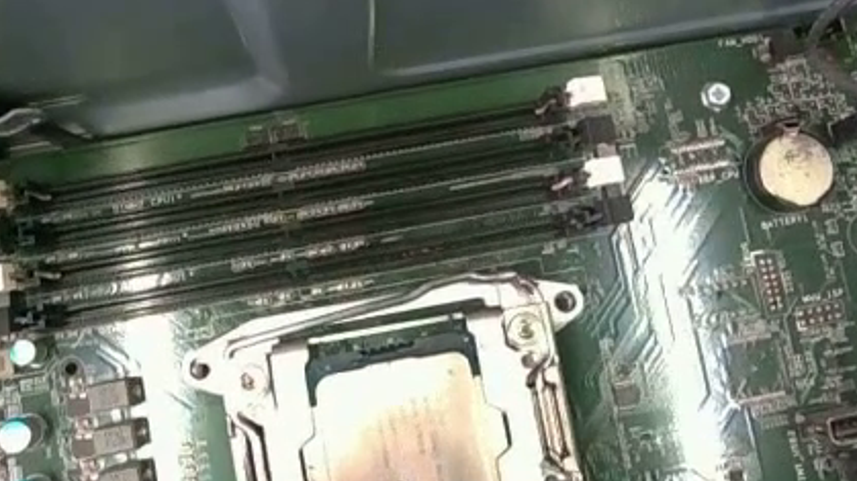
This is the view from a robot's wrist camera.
breadth of the coin battery:
2.4 centimeters.
dist the cpu seen at (387, 439) to the open metal-framed socket seen at (543, 330):
4.7 centimeters.
